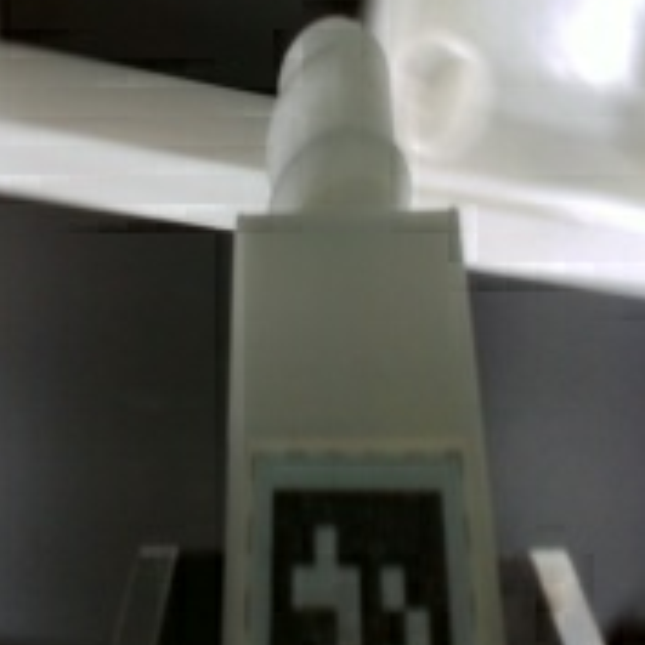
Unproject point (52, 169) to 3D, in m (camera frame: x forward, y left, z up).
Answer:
(0.241, 0.115, 0.037)

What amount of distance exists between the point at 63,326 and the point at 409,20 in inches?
8.24

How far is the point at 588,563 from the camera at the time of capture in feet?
1.347

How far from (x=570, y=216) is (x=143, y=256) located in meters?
0.201

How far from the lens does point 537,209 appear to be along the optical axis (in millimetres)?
240

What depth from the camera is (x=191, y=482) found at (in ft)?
1.234

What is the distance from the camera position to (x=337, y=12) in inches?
9.19

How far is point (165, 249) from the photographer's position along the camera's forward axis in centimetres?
29.0

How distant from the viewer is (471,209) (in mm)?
240

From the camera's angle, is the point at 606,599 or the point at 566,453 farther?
the point at 606,599

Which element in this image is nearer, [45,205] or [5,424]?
[45,205]

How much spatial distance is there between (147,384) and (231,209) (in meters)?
0.115

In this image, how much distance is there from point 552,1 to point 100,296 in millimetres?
232

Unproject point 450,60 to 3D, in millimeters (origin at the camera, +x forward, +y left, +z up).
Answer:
(226, -50, 58)

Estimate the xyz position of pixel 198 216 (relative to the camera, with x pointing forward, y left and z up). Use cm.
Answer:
(25.1, 5.5, 2.6)

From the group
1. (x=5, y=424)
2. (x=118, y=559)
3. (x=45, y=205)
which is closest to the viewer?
(x=45, y=205)

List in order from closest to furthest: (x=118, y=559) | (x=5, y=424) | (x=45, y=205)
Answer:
(x=45, y=205) → (x=5, y=424) → (x=118, y=559)

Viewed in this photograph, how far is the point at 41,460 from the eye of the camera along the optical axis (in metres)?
0.367

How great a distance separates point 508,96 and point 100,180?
0.176m

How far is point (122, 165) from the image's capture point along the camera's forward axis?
0.789ft

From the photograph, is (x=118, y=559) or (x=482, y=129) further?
(x=118, y=559)

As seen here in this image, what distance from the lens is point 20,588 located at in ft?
1.426

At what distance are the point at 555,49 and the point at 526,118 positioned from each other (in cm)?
2.0
